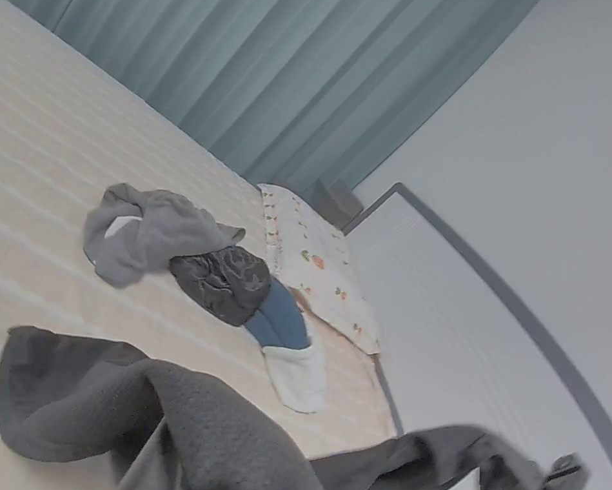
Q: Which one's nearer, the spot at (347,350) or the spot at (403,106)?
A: spot at (347,350)
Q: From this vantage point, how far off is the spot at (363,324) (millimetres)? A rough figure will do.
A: 1008
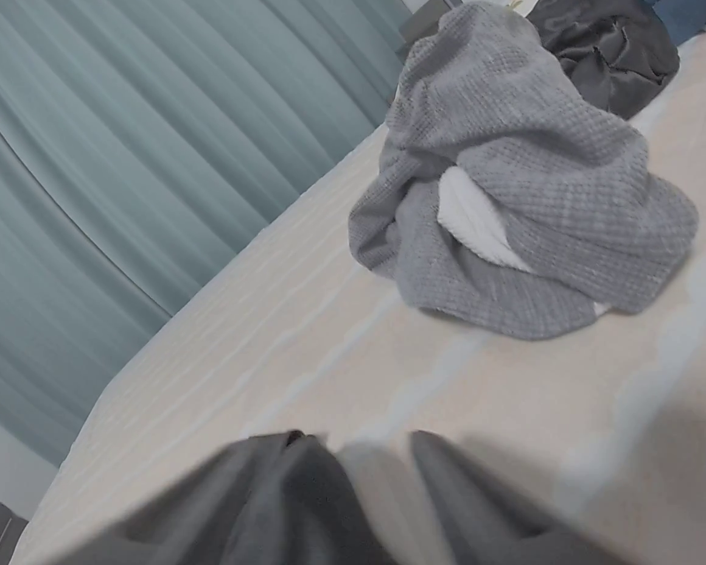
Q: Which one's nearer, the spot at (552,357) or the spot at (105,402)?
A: spot at (552,357)
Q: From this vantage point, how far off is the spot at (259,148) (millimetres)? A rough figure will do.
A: 1123
